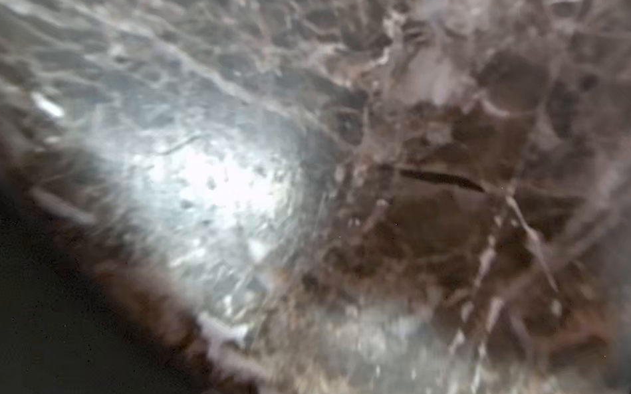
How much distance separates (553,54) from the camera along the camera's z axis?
72 mm

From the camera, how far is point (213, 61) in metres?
0.091

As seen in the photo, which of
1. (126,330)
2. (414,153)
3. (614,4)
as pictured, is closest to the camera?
(614,4)

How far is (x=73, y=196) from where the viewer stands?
0.112 metres

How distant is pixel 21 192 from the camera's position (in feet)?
0.377

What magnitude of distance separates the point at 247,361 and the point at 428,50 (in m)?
0.081

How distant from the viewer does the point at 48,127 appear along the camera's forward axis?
106mm

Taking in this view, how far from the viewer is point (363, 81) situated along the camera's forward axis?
0.084 meters

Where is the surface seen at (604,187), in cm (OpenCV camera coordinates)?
(5.6, -0.1, 7.8)

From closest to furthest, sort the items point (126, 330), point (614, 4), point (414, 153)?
point (614, 4)
point (414, 153)
point (126, 330)

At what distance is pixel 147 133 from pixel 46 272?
4.4 cm

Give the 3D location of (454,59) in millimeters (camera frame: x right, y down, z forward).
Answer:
(26, -23, 77)

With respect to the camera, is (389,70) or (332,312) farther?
(332,312)

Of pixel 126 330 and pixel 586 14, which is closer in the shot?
pixel 586 14

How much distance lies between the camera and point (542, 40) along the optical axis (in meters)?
0.071

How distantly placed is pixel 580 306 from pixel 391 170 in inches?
1.95

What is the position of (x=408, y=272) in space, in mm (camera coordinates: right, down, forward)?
(21, 15, 97)

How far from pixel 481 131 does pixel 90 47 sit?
77mm

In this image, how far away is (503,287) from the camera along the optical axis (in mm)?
92

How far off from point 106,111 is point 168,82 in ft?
0.050

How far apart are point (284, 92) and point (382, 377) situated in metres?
0.066

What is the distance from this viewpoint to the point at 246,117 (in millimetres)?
93

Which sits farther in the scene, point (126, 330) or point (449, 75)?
point (126, 330)
